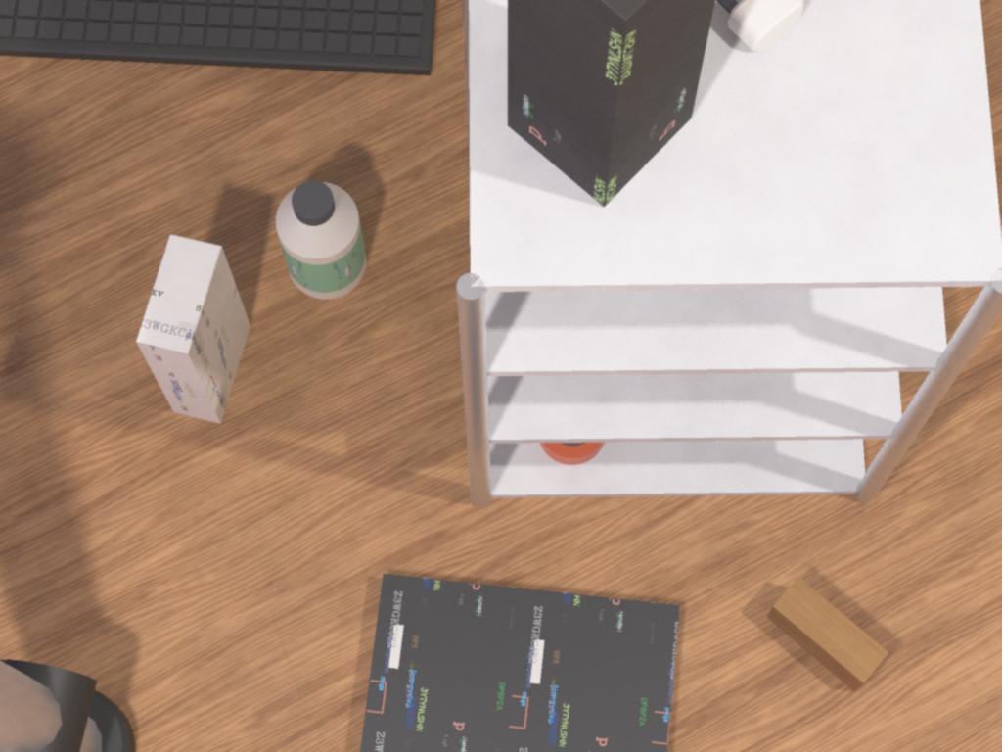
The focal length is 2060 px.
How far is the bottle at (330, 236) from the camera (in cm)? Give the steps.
Real span ≈ 5.9 cm
Endpoints: (281, 249), (360, 229)
Span in pixels = √((360 − 281)² + (249 − 229)²) = 81 px
Distance from the camera = focal length × real span / span in pixels = 2060 × 5.9 / 81 = 150.0 cm
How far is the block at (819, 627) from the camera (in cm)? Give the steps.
Real span ≈ 8.1 cm
Endpoints: (782, 596), (872, 672)
Span in pixels = √((872 − 782)² + (672 − 596)²) = 118 px
Distance from the camera = focal length × real span / span in pixels = 2060 × 8.1 / 118 = 141.4 cm
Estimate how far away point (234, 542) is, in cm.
151.7
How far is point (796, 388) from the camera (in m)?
1.39
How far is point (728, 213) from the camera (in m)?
1.11
